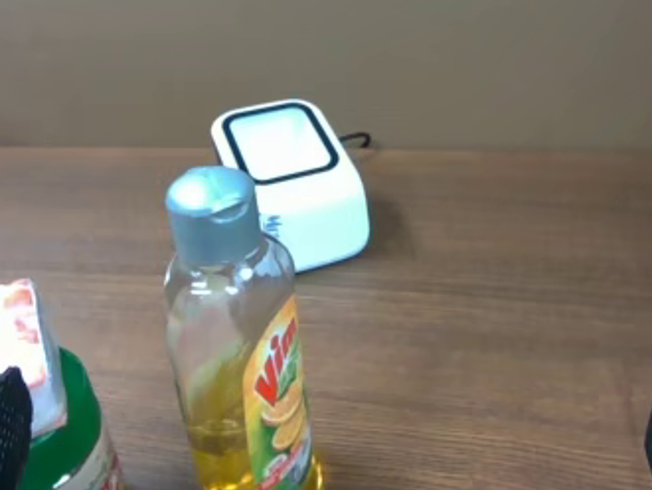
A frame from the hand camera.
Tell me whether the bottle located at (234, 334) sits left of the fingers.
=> Yes.
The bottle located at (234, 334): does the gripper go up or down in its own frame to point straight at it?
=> Down.
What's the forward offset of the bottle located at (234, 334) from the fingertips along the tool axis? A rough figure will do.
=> ~0.11 m.
